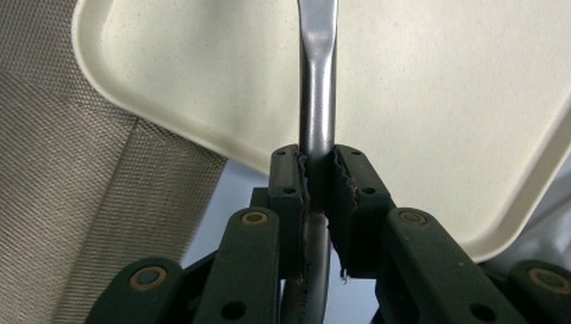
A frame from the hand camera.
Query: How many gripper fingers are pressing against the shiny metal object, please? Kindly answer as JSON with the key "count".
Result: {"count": 2}
Query: For this image, is the spot at pixel 72,32 less than 80 millimetres away from the camera?
Result: no
Query: Estimate the extra distance from the camera to the cream tray at 444,98 compared with the spot at 316,70. [mm] No need to be exact.
Result: roughly 94 millimetres
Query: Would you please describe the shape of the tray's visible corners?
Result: The tray's visible corners are rounded.
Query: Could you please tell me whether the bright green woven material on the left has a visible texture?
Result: The woven material on the left does have a visible texture, but it is greyish-brown rather than bright green.
